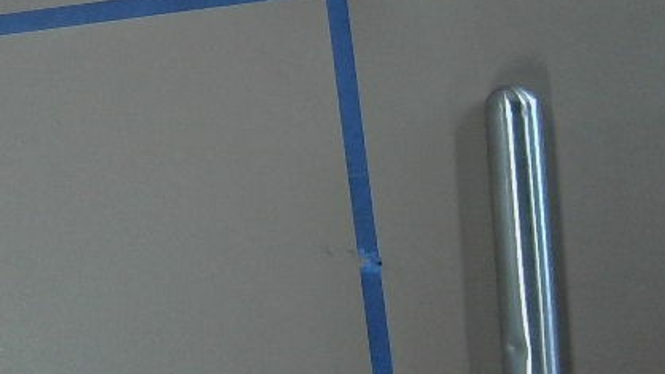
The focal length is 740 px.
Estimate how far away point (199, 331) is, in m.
0.358
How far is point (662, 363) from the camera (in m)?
0.353
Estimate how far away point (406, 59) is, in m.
0.350
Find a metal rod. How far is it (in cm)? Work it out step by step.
Pixel: (527, 287)
Opposite edges: (499, 276), (554, 273)
Span in the image = √((554 − 499)² + (276 − 273)²) = 55 px
True span ≈ 2.5 cm
Depth = focal length × true span / span in the image = 740 × 2.5 / 55 = 33.6 cm
